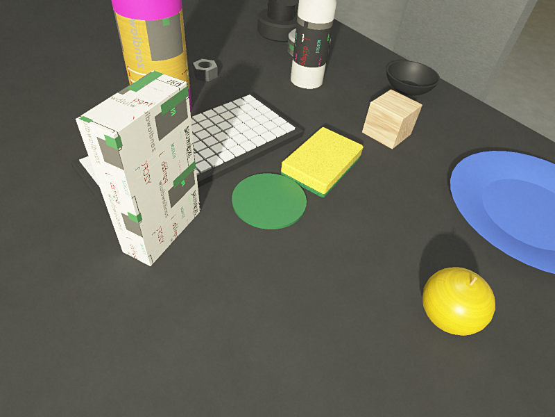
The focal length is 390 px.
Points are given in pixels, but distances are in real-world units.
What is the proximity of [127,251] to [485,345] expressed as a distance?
0.387 m

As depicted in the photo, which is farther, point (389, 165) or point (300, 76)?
point (300, 76)

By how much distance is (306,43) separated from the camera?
0.650m

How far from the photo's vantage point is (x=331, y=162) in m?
0.535

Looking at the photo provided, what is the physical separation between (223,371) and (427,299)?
20.9 centimetres

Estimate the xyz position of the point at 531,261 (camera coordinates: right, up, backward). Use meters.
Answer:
(0.295, -0.061, -0.454)

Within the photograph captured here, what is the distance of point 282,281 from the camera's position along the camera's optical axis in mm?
429

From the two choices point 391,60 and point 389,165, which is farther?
point 391,60

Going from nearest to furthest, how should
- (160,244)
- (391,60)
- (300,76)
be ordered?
(160,244) < (300,76) < (391,60)

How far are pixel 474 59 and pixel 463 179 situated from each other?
4.675 feet

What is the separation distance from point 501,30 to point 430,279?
5.205ft

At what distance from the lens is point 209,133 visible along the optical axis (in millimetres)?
574

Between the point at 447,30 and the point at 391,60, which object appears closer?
the point at 391,60

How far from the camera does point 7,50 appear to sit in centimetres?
71.9

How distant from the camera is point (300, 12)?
2.059 feet

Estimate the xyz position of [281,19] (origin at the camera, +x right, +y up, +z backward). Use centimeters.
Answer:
(0.8, 39.0, -81.2)

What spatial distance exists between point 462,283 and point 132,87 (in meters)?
0.352

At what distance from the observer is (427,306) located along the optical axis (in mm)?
389

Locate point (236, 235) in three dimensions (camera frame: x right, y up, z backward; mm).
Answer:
(-49, -32, -467)

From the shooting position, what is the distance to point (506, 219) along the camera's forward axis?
51.4 cm

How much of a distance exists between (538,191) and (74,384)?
0.614m

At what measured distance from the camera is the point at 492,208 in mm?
527

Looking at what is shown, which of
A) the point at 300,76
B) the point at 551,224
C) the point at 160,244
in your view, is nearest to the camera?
the point at 160,244
